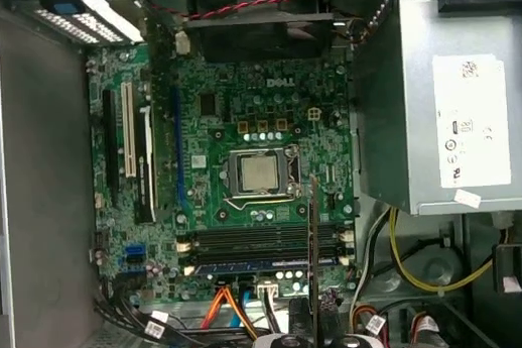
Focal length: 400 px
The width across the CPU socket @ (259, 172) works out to 4.6 cm.
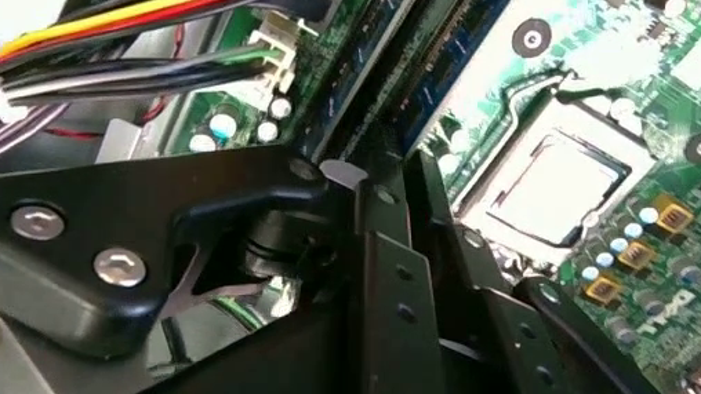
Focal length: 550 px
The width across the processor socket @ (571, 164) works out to 5.4 cm.
